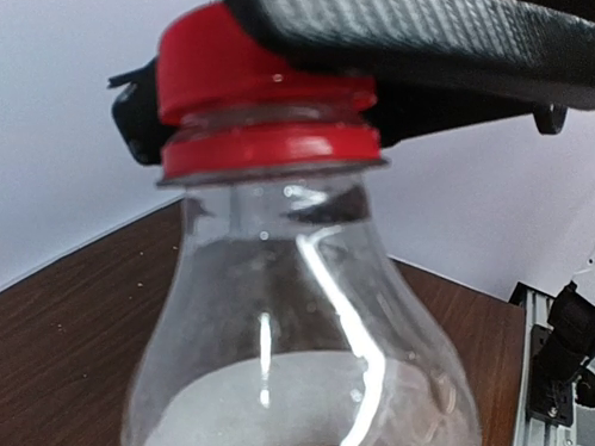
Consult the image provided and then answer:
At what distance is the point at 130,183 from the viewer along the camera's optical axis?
0.71 m

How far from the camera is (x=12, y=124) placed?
0.47 meters

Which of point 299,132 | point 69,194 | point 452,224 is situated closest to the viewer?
point 299,132

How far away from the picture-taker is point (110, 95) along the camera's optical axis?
0.61 metres

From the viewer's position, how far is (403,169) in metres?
0.70

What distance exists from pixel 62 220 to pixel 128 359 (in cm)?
30.7

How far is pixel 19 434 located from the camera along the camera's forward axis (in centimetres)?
30.4

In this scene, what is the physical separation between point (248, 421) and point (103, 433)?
0.39m

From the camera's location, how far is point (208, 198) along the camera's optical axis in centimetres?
4.9

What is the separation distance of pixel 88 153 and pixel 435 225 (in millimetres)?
625

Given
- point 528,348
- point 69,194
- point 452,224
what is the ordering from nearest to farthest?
1. point 528,348
2. point 69,194
3. point 452,224

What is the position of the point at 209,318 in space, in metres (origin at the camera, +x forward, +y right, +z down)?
(0.050, -0.011, 0.012)

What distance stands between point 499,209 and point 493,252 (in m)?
0.08

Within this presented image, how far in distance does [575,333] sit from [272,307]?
0.50 meters

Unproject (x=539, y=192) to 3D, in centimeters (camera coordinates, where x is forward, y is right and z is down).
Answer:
(59.7, 41.0, -5.8)

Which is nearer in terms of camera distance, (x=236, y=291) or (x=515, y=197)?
(x=236, y=291)

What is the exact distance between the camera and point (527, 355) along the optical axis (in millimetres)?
497

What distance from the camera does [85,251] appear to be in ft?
2.01

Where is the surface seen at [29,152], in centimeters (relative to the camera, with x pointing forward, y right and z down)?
(50.9, -40.4, -11.3)

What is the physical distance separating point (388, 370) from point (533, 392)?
1.676ft

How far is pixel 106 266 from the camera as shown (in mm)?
584

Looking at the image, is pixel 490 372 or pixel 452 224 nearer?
pixel 490 372

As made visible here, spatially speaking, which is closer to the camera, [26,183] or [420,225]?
[26,183]
